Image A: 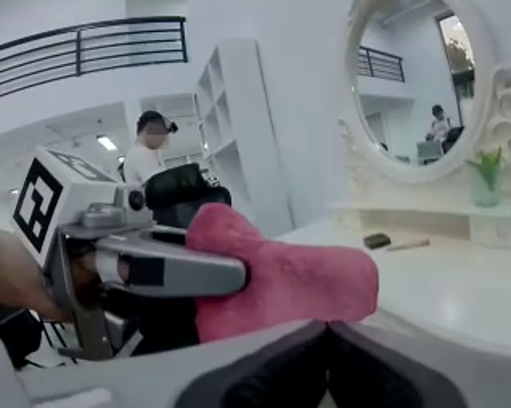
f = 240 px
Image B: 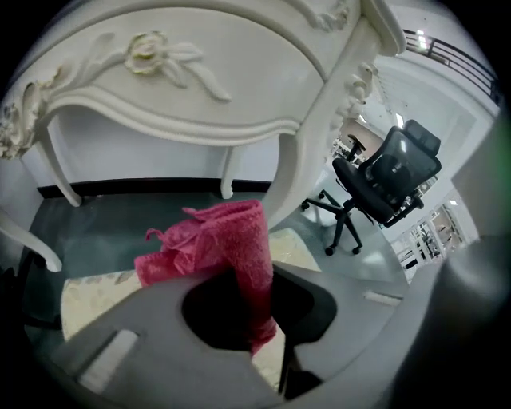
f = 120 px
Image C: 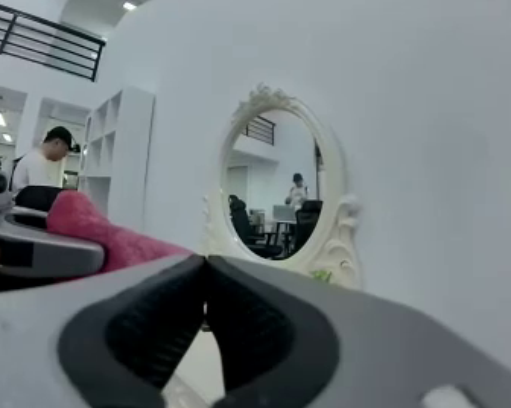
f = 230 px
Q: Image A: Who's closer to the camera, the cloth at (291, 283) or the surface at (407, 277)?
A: cloth at (291, 283)
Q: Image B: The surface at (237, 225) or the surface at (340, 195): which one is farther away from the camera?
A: surface at (340, 195)
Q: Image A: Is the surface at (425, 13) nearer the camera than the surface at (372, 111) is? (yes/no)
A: yes
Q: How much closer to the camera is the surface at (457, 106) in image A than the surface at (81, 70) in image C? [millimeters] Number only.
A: 2013
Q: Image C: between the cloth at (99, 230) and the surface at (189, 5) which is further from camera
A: surface at (189, 5)
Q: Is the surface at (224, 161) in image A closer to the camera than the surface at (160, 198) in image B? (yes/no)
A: no
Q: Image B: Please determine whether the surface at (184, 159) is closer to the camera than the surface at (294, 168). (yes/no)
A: no
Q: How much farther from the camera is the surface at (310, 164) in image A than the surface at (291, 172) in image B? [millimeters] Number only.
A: 1081
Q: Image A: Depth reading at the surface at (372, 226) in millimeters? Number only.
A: 767
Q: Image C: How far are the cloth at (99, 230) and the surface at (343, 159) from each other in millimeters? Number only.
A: 729
